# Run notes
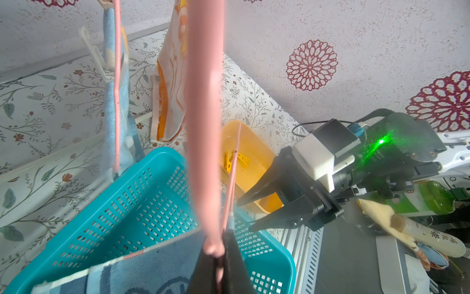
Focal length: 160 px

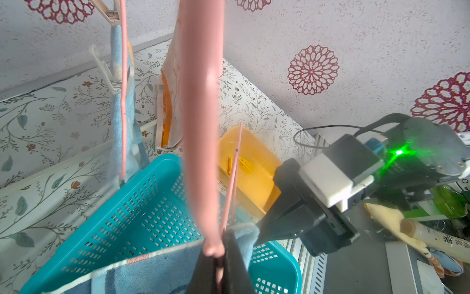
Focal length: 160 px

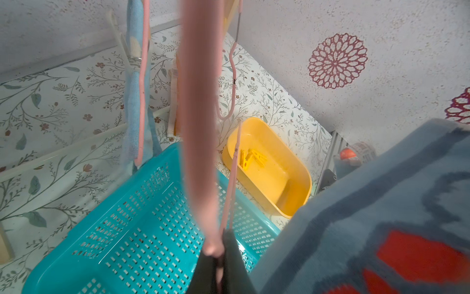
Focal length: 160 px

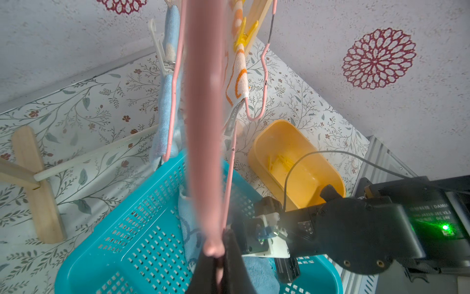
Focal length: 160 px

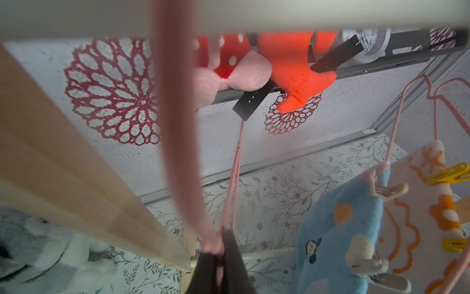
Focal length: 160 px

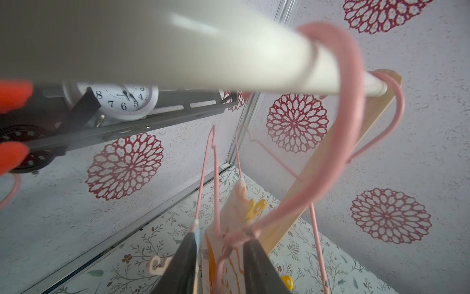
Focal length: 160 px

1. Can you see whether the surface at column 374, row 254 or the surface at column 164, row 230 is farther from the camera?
Probably the surface at column 374, row 254.
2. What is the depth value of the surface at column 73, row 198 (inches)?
The depth is 12.2 in.
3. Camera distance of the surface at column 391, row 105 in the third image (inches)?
About 21.9 in.
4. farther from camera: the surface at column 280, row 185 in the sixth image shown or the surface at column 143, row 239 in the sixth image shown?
I'd go with the surface at column 280, row 185 in the sixth image shown.
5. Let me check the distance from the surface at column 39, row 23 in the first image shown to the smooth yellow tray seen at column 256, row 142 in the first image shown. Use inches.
It's about 23.0 in.
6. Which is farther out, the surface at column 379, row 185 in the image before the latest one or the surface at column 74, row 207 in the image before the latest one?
Looks like the surface at column 379, row 185 in the image before the latest one.
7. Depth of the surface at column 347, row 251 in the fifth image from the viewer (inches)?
Looks like 8.7 in.
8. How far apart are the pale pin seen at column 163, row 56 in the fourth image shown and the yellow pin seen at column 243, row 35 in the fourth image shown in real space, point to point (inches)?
Close to 5.8 in.
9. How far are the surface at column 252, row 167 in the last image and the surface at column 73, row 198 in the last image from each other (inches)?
Roughly 24.3 in.
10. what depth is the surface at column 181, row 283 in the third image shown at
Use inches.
Roughly 11.8 in.
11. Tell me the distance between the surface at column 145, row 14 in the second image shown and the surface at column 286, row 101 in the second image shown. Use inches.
approx 24.4 in
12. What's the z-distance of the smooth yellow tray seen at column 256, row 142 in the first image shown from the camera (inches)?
Approximately 19.6 in.
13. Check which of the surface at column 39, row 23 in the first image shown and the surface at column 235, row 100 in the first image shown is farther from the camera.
Probably the surface at column 235, row 100 in the first image shown.
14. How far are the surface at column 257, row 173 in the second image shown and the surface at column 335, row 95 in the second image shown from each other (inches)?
About 17.1 in.
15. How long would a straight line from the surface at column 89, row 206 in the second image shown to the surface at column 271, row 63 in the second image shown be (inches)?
I get 28.8 in.
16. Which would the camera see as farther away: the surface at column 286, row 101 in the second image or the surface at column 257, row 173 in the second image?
I'd go with the surface at column 286, row 101 in the second image.
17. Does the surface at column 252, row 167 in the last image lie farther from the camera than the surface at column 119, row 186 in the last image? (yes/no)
yes
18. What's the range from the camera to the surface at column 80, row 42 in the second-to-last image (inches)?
7.9 in.
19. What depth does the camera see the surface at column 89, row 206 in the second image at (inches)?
Roughly 12.6 in from the viewpoint.
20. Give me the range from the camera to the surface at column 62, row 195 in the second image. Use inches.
Depth: 12.2 in.
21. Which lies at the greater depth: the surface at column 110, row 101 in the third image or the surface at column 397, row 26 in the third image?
The surface at column 397, row 26 in the third image, I'd say.
